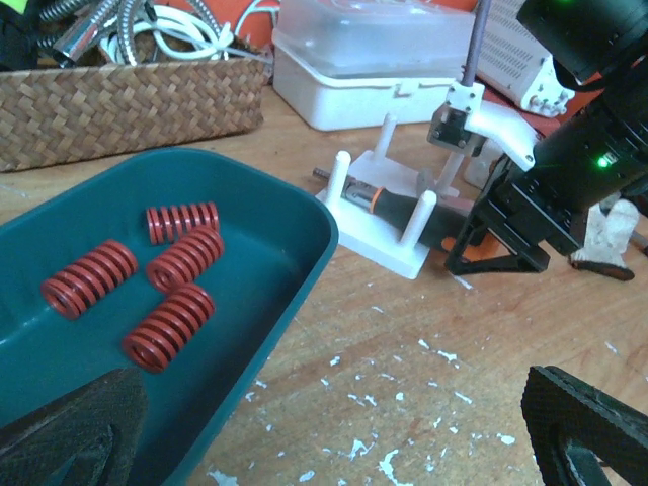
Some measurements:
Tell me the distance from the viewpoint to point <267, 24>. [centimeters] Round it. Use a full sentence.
From where the picture was taken, point <267, 24> is about 57cm away.
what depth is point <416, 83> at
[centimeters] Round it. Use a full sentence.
Along the camera's viewing axis, point <416, 83> is 53cm out.
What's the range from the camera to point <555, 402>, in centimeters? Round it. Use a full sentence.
The camera sees point <555, 402> at a depth of 8cm.
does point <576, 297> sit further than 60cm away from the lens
No
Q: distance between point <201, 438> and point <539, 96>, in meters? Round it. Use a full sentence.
A string stretched from point <201, 438> to point <539, 96> would measure 0.66m.
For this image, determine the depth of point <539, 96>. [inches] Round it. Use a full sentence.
In camera coordinates, point <539, 96> has a depth of 24in.
